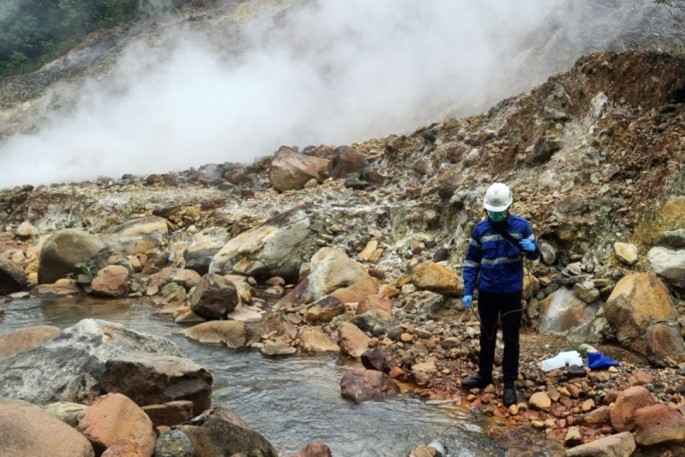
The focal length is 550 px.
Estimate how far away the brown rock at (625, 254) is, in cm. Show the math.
Opposite edges: (614, 252), (638, 252)
Actual size: about 24.1 cm
Size in the image = 638 - 614 = 24 px
Depth = focal length * actual size / size in the image = 550 * 24.1 / 24 = 552.3 cm
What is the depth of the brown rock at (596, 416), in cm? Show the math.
Opposite edges: (582, 417), (609, 415)
Actual size: about 19.0 cm
Size in the image = sqrt((609 - 582)^2 + (417 - 415)^2) = 27 px
Depth = focal length * actual size / size in the image = 550 * 19.0 / 27 = 387.0 cm
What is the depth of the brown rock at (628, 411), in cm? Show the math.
Opposite edges: (647, 389), (612, 428)
Actual size: about 33.8 cm
Size in the image = sqrt((647 - 612)^2 + (428 - 389)^2) = 52 px
Depth = focal length * actual size / size in the image = 550 * 33.8 / 52 = 357.5 cm
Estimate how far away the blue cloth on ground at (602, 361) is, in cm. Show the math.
Opposite edges: (586, 364), (618, 364)
Actual size: about 25.7 cm
Size in the image = 618 - 586 = 32 px
Depth = focal length * actual size / size in the image = 550 * 25.7 / 32 = 441.7 cm
